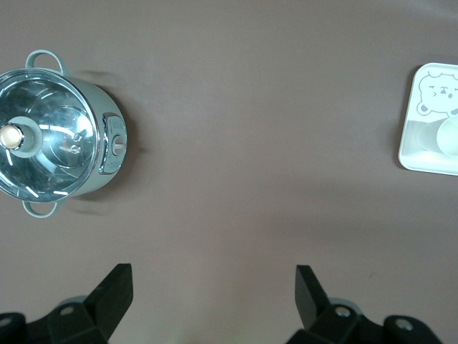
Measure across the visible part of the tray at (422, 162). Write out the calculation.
Physical size ≈ 22.5 cm
Edge pixels: (427, 63), (427, 172)
Size in pixels = 172 - 63 = 109 px
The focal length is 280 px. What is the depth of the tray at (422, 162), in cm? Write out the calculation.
Depth = focal length * physical size / size in pixels = 280 * 22.5 / 109 = 57.8 cm
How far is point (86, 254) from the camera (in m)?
0.67
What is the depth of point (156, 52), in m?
0.60
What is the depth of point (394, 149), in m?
0.59
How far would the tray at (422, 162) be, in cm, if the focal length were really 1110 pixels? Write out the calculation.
Depth = focal length * physical size / size in pixels = 1110 * 22.5 / 109 = 229.1 cm
